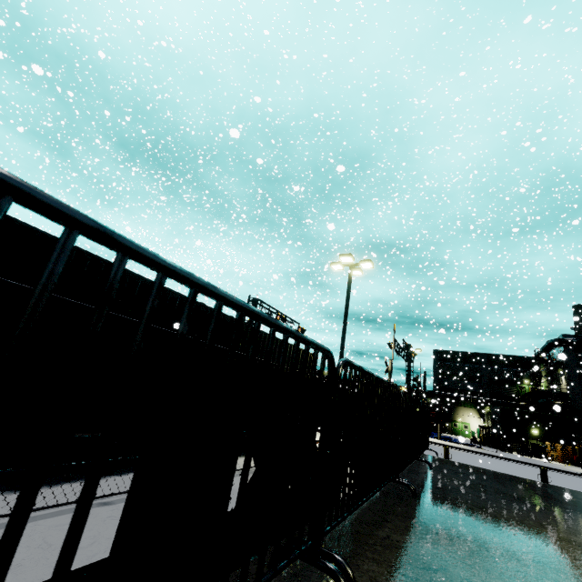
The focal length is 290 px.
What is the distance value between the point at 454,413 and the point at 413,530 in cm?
6194

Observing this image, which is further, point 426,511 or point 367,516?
point 426,511

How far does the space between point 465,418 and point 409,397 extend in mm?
60264

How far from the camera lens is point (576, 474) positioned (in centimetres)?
2331

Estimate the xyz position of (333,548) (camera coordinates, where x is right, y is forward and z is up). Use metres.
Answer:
(0.23, 1.57, -1.39)

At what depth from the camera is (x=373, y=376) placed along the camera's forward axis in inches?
84.8

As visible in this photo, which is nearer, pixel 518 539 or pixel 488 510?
pixel 518 539

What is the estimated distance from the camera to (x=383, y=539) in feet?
5.86

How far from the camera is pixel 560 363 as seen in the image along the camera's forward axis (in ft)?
128

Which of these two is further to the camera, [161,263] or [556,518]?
[556,518]

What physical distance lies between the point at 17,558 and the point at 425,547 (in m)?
4.54

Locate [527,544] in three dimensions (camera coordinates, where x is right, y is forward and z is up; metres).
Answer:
(1.74, 2.14, -1.86)

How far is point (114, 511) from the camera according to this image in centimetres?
482

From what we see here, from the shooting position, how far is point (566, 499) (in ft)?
13.2

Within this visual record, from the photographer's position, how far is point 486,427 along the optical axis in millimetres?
40969

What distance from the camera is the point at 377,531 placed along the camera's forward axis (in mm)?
1889

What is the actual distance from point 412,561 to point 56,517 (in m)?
5.32

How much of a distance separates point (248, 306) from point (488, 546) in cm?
249

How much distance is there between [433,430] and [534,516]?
51.9m

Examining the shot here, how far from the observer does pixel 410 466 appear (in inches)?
175

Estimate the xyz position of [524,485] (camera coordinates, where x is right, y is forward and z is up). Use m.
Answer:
(3.67, 4.58, -3.06)

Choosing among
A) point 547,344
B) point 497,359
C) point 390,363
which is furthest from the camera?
point 497,359

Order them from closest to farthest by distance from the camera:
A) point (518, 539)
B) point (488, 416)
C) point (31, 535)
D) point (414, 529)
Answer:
point (414, 529), point (518, 539), point (31, 535), point (488, 416)
